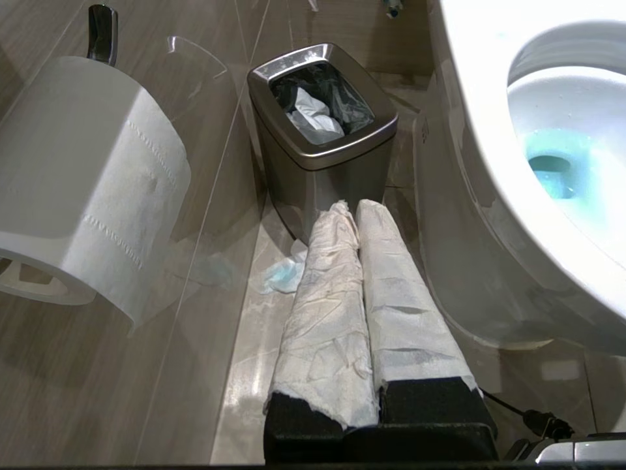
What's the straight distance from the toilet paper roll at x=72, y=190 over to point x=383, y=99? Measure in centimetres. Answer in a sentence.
They're about 55.1 centimeters apart.
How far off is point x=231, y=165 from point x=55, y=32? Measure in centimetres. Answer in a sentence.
My estimate is 40.4 centimeters.
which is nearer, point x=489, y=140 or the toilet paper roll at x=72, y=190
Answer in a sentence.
The nearer one is the toilet paper roll at x=72, y=190.
